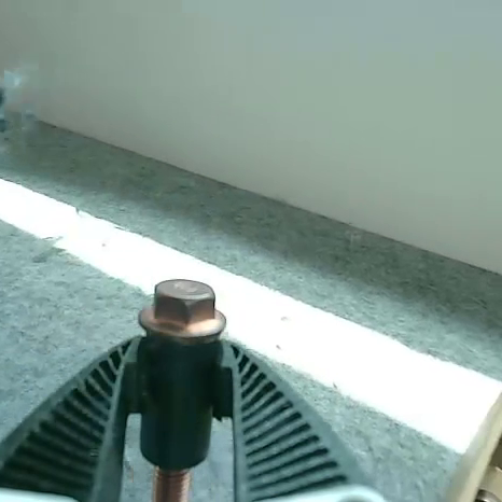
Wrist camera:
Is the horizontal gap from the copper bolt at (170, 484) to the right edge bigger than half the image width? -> yes
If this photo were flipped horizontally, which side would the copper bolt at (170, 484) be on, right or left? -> right
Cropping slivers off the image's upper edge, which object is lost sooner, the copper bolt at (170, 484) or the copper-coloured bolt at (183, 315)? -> the copper-coloured bolt
